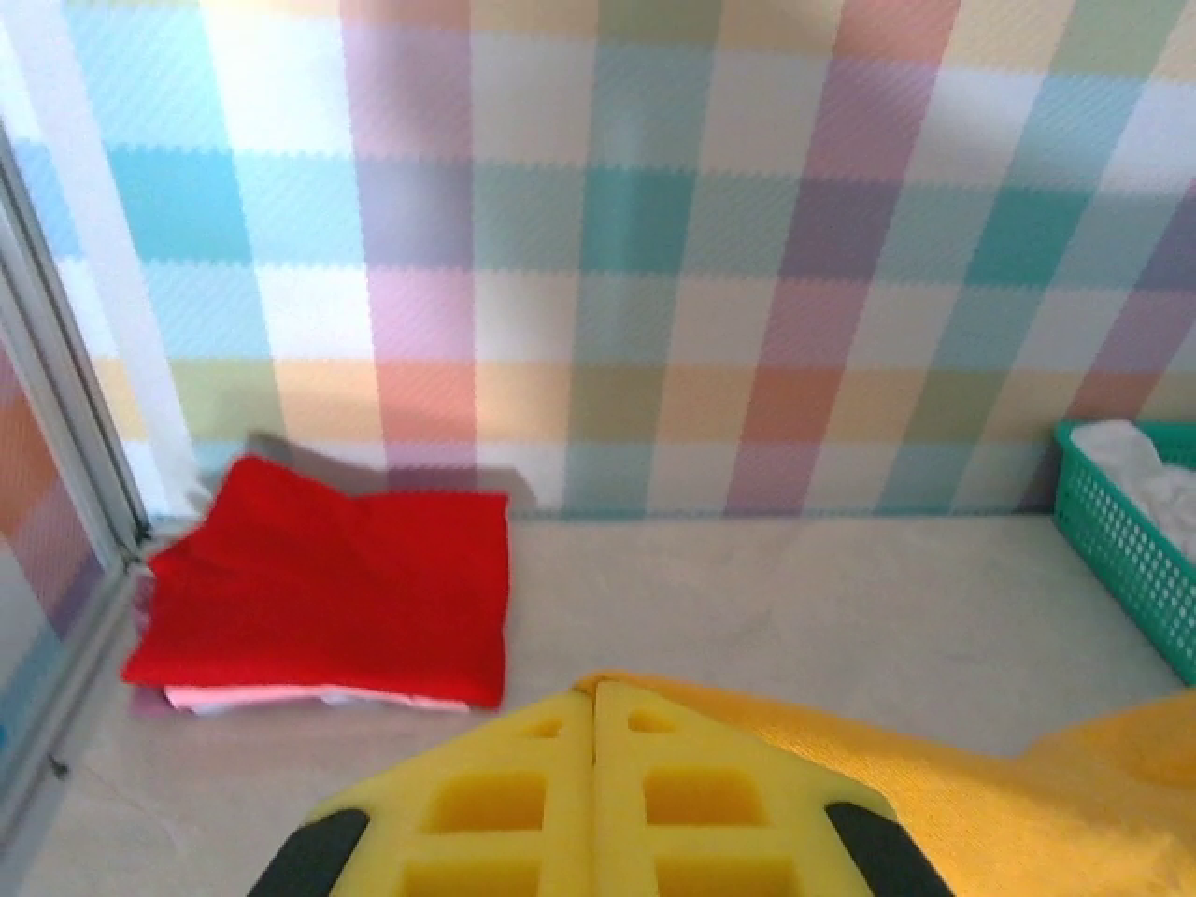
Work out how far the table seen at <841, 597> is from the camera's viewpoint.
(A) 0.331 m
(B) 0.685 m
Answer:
(B) 0.685 m
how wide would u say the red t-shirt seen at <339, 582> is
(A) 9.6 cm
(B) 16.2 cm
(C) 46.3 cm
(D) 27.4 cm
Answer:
(D) 27.4 cm
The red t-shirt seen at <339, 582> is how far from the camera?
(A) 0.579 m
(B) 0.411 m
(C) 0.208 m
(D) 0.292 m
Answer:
(A) 0.579 m
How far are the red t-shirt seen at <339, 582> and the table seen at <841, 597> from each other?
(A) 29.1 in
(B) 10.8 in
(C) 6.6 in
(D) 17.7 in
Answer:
(D) 17.7 in
